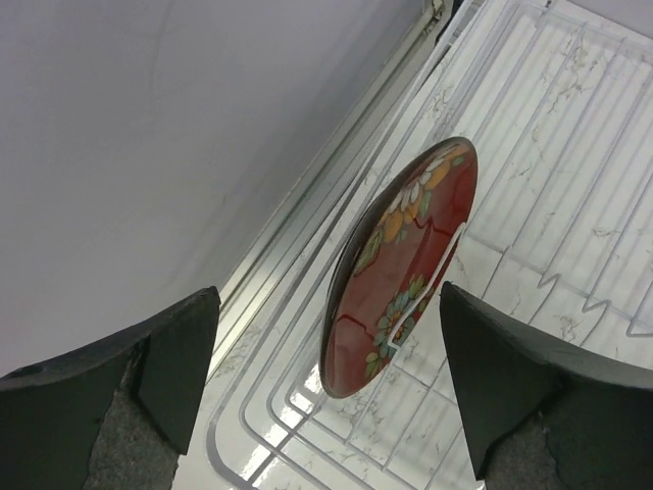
**What side-to-side motion aligns the claw with the dish rack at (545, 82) (m)? Digits only. Use signs: + is right.**
0.177

**find the forward offset of the darker red floral plate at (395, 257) from the fingertips along the approach axis
Answer in m. Digits only.**
0.055

**Figure out whether the darker red floral plate lies left or right of the hand.**
right

**camera to the dish rack distance pls
Answer in m. Digits only.**
0.324

